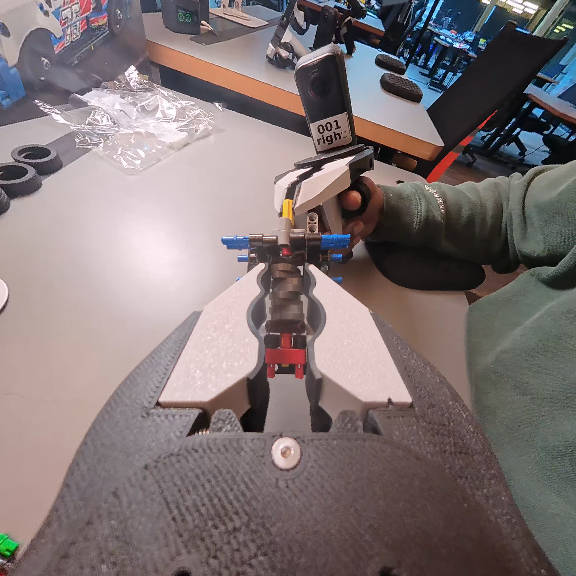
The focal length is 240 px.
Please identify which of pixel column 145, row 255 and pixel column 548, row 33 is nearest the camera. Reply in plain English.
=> Pixel column 145, row 255 sits closer.
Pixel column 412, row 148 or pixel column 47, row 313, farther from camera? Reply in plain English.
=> It's pixel column 412, row 148.
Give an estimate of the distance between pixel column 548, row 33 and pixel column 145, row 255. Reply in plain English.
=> About 728.8 cm.
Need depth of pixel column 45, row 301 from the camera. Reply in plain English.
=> Close to 20.9 cm.
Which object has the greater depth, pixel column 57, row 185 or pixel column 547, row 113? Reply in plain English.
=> Pixel column 547, row 113 is further away.
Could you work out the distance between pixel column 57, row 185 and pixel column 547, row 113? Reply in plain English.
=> My estimate is 472.5 cm.
